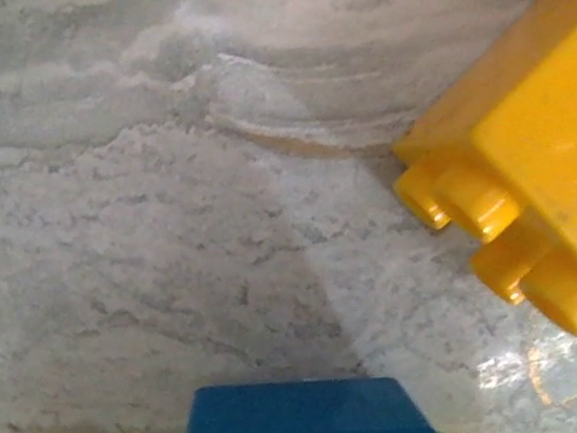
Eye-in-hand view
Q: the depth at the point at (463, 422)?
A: 9.4 centimeters
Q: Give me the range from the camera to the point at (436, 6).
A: 8.8 centimeters
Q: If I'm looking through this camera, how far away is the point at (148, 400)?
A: 8.9 centimeters
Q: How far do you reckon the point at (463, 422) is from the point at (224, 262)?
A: 4.8 centimeters
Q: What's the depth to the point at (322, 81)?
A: 8.7 centimeters
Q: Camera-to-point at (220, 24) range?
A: 8.6 centimeters
